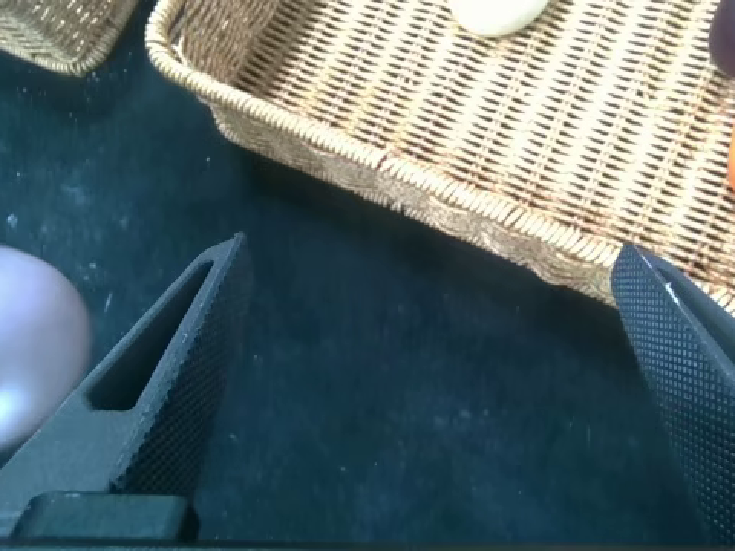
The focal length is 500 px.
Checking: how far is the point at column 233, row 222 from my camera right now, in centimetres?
The camera is 28.3 centimetres from the point at column 233, row 222.

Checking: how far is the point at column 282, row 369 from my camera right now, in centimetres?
The camera is 26.1 centimetres from the point at column 282, row 369.

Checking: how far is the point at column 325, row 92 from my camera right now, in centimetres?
The camera is 28.2 centimetres from the point at column 325, row 92.

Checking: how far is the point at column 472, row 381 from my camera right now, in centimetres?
The camera is 23.9 centimetres from the point at column 472, row 381.

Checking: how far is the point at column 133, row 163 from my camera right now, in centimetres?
The camera is 30.4 centimetres from the point at column 133, row 163.

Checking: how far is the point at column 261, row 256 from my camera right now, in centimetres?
The camera is 27.6 centimetres from the point at column 261, row 256.

